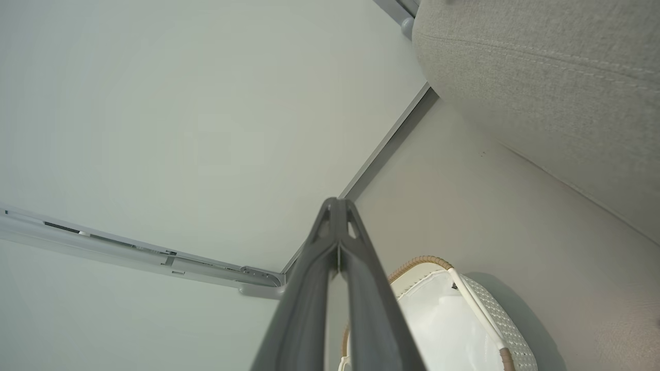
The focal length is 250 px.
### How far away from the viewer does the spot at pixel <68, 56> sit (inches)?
20.7 in

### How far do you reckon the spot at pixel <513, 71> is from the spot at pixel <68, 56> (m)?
0.822 m

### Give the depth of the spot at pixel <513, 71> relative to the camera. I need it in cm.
22.5 cm

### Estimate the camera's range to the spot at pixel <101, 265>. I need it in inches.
27.3 in

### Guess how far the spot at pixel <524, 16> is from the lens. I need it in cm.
20.5 cm

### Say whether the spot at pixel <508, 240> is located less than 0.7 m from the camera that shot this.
yes

